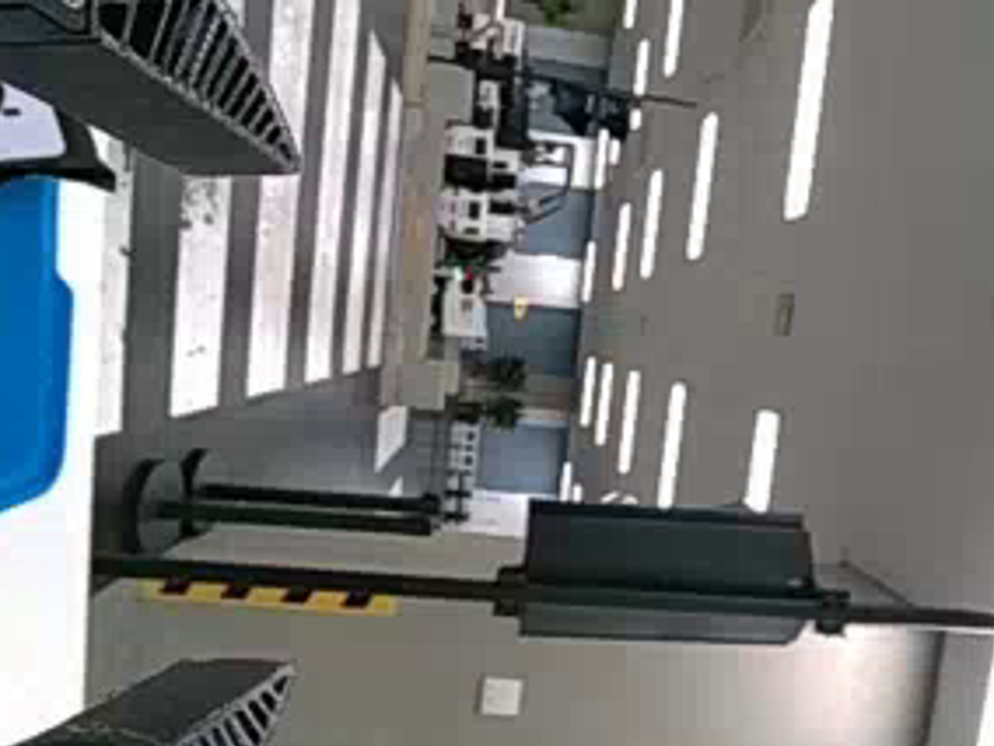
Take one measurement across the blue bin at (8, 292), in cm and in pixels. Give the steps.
Real size ~ 17.1 cm
Opposite edges: (8, 183), (13, 506)
Size in pixels = sqrt((13 - 8)**2 + (506 - 183)**2) = 323 px
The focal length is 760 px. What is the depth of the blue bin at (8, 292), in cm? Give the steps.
Distance = focal length * real size / size in pixels = 760 * 17.1 / 323 = 40.2 cm
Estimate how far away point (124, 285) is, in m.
2.06
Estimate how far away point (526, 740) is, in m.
2.50
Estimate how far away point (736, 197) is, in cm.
541.8
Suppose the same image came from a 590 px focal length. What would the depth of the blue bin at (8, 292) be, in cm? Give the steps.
Distance = focal length * real size / size in pixels = 590 * 17.1 / 323 = 31.2 cm
